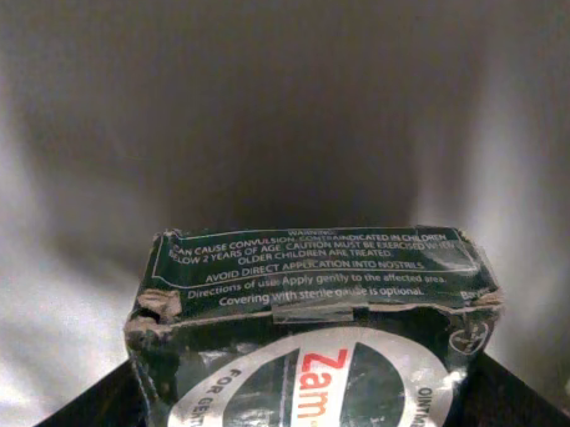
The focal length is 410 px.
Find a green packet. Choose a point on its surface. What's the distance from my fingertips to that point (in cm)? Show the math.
Where the fingertips would meet: pixel (296, 365), depth ≈ 9.5 cm
Green packet: pixel (307, 332), depth ≈ 6.3 cm
Ahead = object depth − fingertip depth = 6.3 − 9.5 = -3.2 cm
Right of the fingertips ≈ 0.2 cm
Down from the fingertips ≈ -1.7 cm
Straight-line distance = √(ahead² + right² + down²) = √((-3.2)² + 0.2² + (-1.7)²) = 3.6 cm
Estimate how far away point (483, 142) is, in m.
0.106
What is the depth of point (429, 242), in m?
0.073
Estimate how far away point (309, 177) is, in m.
0.103
